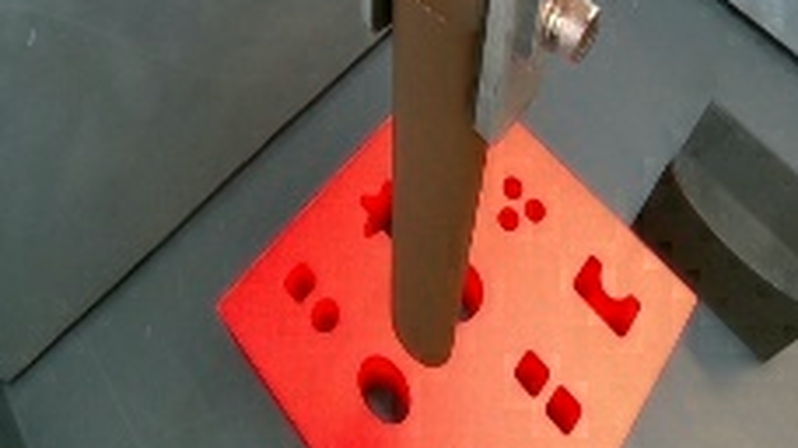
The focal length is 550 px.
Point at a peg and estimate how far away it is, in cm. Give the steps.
Position in the image: (428, 166)
Edge pixels: (393, 147), (484, 147)
Span in the image = 484 - 393 = 91 px
True span ≈ 3.0 cm
Distance = focal length · true span / span in the image = 550 · 3.0 / 91 = 18.1 cm
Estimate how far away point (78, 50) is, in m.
0.379
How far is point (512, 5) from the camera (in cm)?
11.5
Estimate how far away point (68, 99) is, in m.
0.378
